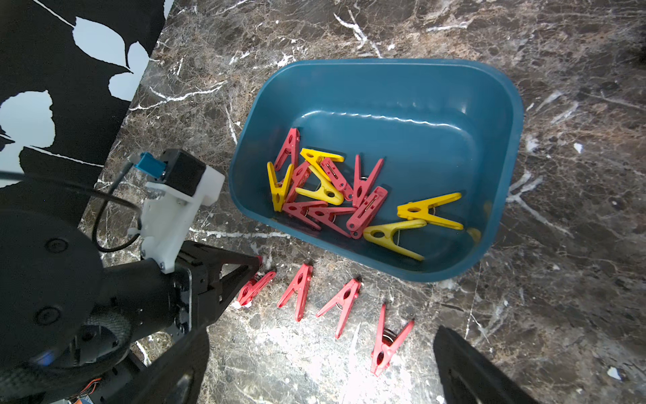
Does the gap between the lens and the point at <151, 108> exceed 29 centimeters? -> yes
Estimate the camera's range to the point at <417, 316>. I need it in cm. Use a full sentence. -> The distance from the camera to the point at <417, 316> is 20.9 centimeters.
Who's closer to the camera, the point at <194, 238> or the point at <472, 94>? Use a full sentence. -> Between the point at <194, 238> and the point at <472, 94>, the one closer to the camera is the point at <472, 94>.
